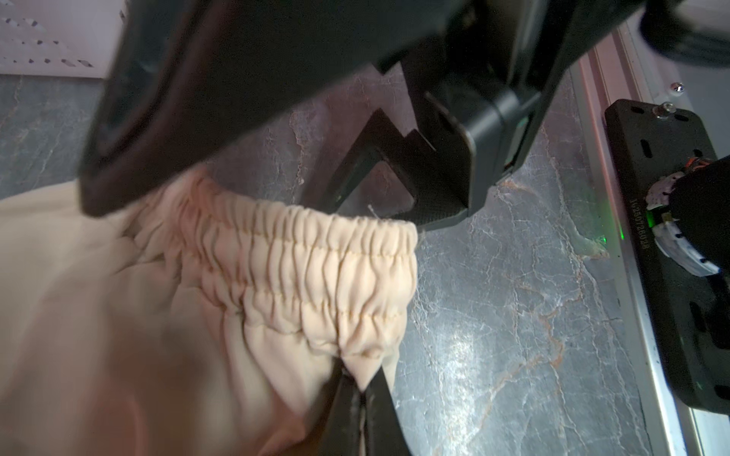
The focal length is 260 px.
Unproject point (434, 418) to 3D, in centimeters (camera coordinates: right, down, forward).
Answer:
(3.6, 9.1, 12.9)

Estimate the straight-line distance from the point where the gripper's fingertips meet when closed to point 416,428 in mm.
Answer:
61

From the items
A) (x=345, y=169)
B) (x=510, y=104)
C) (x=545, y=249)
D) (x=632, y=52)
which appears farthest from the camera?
(x=632, y=52)

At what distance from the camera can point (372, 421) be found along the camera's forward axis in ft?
0.215

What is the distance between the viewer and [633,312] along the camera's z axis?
0.510 feet

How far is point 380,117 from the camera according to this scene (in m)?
0.131

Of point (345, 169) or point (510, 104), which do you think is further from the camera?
point (345, 169)

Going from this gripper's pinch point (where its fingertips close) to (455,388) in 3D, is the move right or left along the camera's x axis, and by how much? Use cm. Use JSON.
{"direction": "right", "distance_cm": 5.0}

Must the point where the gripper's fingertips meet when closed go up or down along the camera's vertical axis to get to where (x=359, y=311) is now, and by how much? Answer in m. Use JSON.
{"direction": "up", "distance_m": 0.023}

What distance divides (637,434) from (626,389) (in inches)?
0.76

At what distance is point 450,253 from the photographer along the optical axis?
0.525 feet

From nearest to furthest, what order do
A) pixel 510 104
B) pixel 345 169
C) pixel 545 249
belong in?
pixel 510 104
pixel 345 169
pixel 545 249

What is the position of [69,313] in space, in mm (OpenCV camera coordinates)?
(-147, 41, 128)

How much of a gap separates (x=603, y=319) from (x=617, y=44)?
25.0 cm

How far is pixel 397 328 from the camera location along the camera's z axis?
0.092 metres

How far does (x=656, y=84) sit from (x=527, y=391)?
0.904ft

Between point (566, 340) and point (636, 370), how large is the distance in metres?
0.041

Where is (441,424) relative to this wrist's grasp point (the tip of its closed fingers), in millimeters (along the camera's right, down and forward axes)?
(41, 42, 35)

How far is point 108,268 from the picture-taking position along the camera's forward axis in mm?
136

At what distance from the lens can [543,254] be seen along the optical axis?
6.48 inches

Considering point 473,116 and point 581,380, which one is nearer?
point 473,116

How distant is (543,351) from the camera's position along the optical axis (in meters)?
0.144

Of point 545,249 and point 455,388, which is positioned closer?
point 455,388

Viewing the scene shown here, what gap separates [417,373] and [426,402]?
1.3 cm

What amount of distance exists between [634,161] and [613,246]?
0.206 feet

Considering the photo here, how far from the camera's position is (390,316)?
0.301 feet

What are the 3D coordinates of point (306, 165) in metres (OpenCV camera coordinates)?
(-0.038, -0.038, 0.174)
